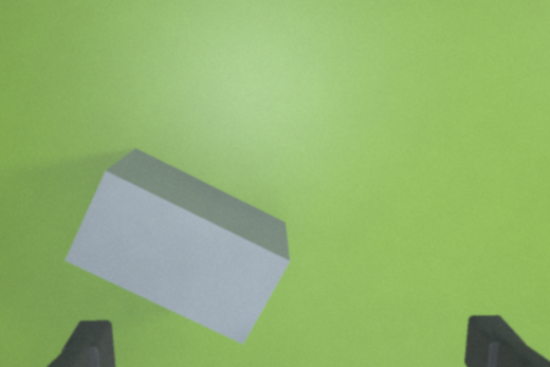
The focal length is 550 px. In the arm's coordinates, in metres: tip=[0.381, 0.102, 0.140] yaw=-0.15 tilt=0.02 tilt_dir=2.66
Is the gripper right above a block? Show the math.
Block: at (182, 244)
Where the gripper would land: (282, 260)
Offset right in the image ≈ -0.035 m
Offset up in the image ≈ 0.023 m
Image right, in the arm's axes = (cos(yaw), sin(yaw)) = (cos(-0.15), sin(-0.15)) = (0.989, -0.149)
Image up, in the arm's axes = (-sin(yaw), cos(yaw)) = (0.149, 0.989)
Move = offset right × image right + offset up × image up = -0.035 × (0.989, -0.149) + 0.023 × (0.149, 0.989) = (-0.031, 0.028) m
Target = tip + move = (0.381, 0.102) + (-0.031, 0.028) = (0.350, 0.130) m
Distance to move = √((-0.031)² + 0.028²) = 0.042 m
Lined up (within 0.02 m)? 0.042 ≥ 0.02, so no
